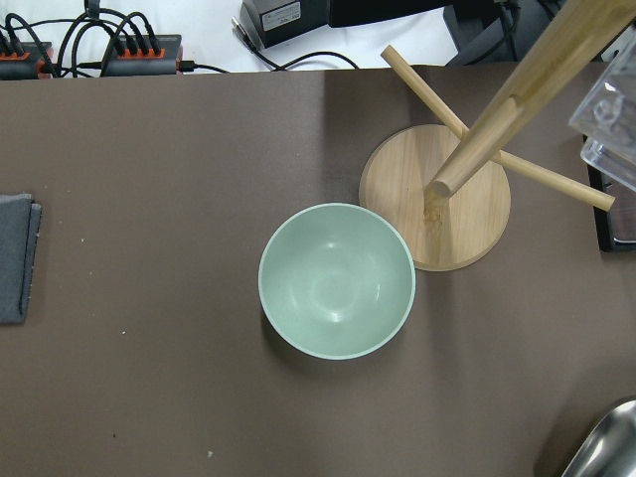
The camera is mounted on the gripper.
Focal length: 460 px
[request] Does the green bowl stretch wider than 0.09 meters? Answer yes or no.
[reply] yes
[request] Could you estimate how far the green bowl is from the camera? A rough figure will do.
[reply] Roughly 0.44 meters from the viewpoint.
